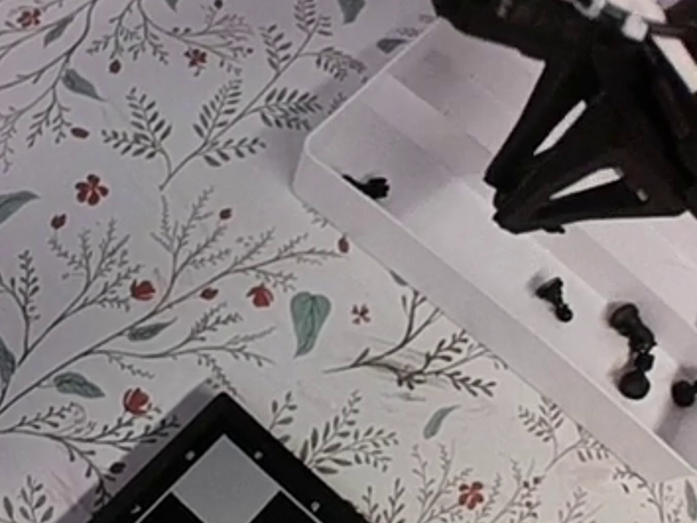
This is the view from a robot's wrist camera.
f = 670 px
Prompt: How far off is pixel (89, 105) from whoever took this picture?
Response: 336 mm

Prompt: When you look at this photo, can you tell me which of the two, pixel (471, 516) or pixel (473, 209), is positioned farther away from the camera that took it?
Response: Pixel (473, 209)

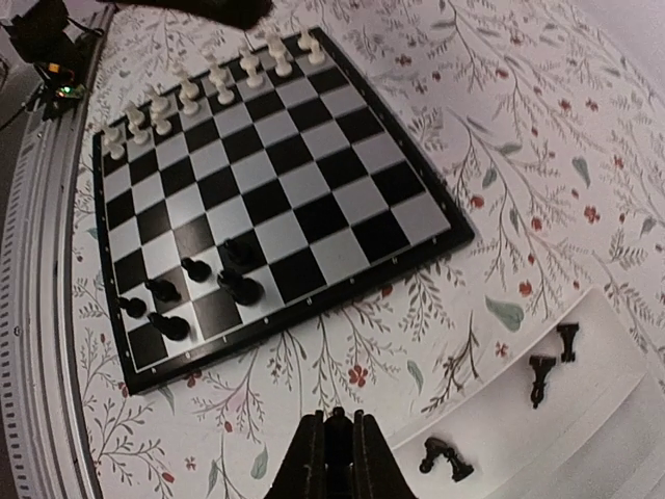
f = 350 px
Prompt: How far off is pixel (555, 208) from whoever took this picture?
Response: 255 mm

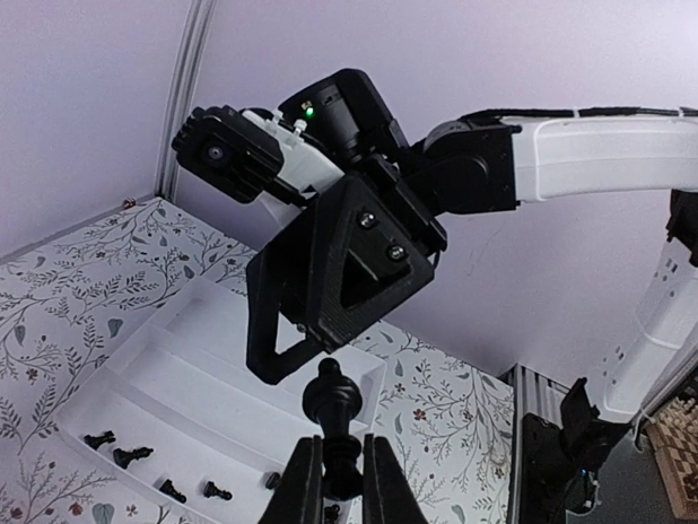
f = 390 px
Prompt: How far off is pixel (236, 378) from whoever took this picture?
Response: 397 mm

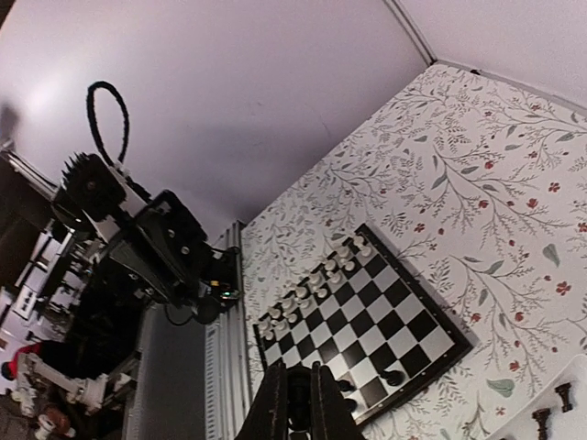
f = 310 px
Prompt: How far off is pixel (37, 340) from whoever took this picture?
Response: 2341 mm

